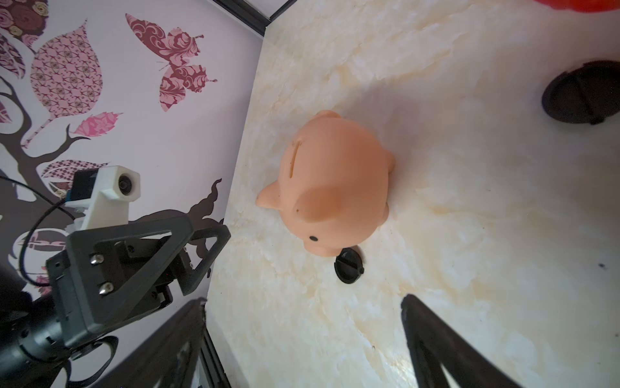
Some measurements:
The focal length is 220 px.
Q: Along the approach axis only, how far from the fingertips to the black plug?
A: about 115 millimeters
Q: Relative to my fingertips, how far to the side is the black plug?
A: right: 50 millimeters
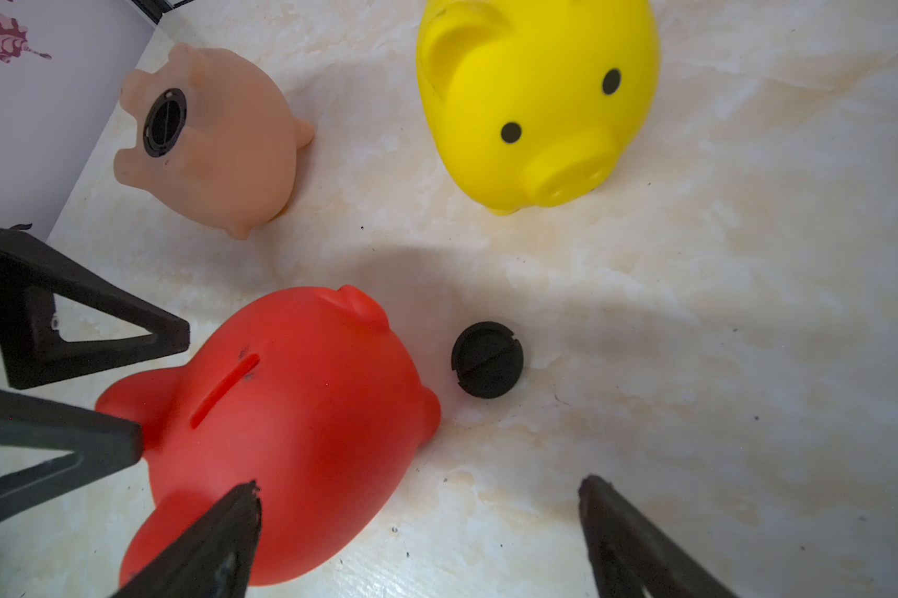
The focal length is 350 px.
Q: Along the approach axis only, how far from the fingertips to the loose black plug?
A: about 91 millimeters
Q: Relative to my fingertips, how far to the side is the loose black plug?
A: right: 35 millimeters
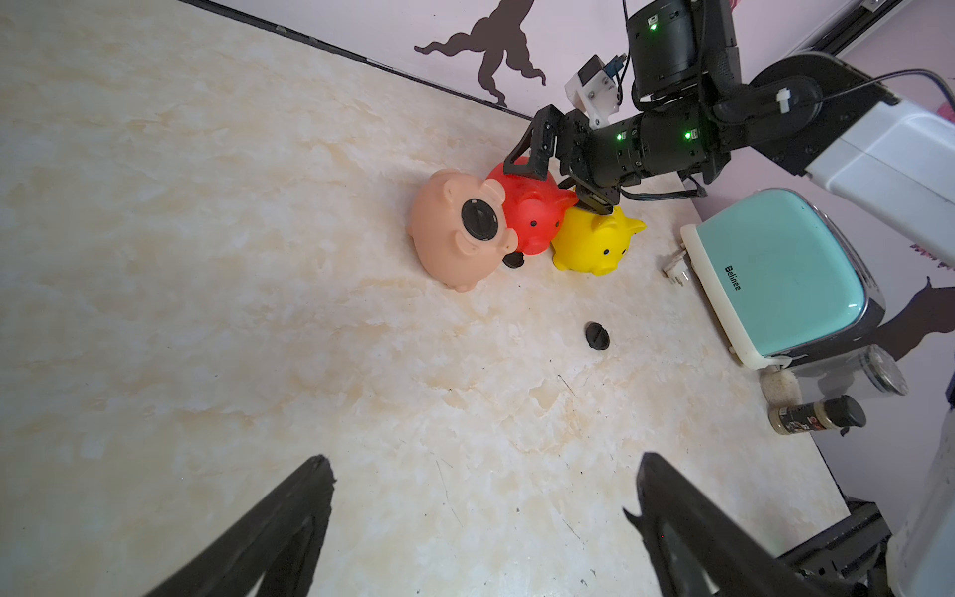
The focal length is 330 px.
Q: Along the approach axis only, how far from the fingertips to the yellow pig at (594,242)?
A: about 352 millimeters
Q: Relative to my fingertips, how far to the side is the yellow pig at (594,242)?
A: right: 148 millimeters
